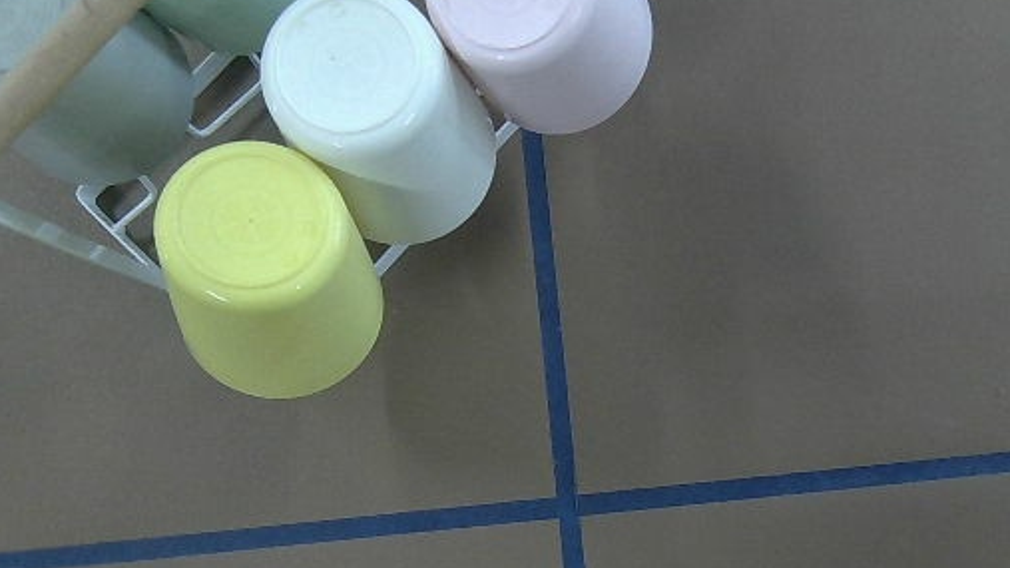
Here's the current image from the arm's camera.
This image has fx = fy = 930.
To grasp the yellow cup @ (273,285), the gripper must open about 6.3cm.
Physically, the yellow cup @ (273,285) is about 9.2cm in length.
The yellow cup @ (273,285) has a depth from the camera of 28.5cm.
